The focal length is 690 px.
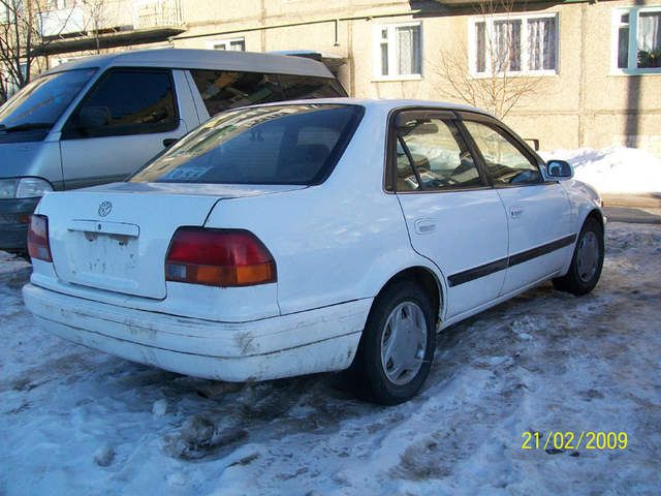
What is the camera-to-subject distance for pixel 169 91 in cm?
639

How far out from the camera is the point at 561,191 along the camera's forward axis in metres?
4.84

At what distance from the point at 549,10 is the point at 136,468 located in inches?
579

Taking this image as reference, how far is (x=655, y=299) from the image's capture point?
16.2 ft

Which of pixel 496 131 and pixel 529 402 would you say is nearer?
pixel 529 402

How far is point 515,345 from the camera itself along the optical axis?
13.4 feet

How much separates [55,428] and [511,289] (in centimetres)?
274

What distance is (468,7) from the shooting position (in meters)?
15.6

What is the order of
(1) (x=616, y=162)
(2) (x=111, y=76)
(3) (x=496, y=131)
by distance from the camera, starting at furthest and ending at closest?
1. (1) (x=616, y=162)
2. (2) (x=111, y=76)
3. (3) (x=496, y=131)

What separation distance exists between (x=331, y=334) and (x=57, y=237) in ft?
4.73

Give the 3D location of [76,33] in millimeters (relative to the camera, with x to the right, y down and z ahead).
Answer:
(-7403, -6257, 20047)

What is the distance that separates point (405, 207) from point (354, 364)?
811 mm

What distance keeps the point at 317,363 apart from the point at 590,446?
121 centimetres

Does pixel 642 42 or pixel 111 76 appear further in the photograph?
pixel 642 42

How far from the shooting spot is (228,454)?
293cm

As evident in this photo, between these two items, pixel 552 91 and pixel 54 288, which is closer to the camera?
pixel 54 288

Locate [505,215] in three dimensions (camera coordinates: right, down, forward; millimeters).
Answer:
(1051, -195, 4121)

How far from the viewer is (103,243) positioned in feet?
10.3

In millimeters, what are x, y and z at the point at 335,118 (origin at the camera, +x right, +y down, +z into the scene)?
(24, -683, 3617)

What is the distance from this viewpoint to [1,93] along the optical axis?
11414 millimetres

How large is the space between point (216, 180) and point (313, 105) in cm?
82

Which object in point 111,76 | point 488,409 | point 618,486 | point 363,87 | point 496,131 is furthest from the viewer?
point 363,87

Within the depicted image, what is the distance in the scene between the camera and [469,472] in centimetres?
274
